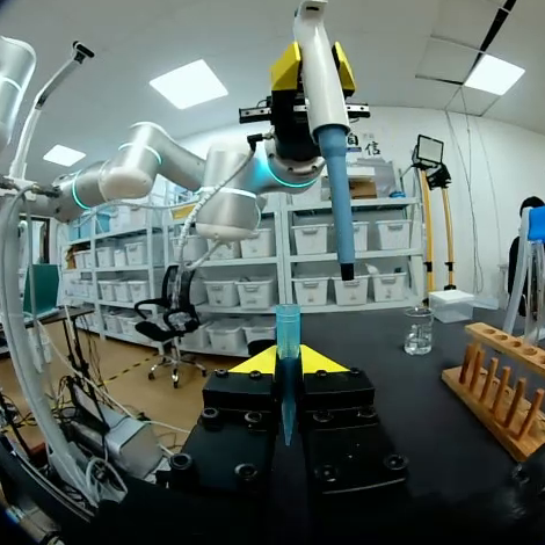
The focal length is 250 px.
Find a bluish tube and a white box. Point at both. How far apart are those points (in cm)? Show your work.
Bluish tube: pixel (333, 136), depth ≈ 12.5 cm
White box: pixel (255, 290), depth ≈ 195.6 cm
Gap in the image plane ≈ 44.2 cm
Depth gap = 195.6 - 12.5 = 183.1 cm
Straight-line distance = √(gap in the image plane² + depth gap²) = √(44.2² + 183.1²) = 188.4 cm
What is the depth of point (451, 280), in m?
1.788
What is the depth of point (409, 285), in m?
2.206
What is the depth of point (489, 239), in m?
2.095
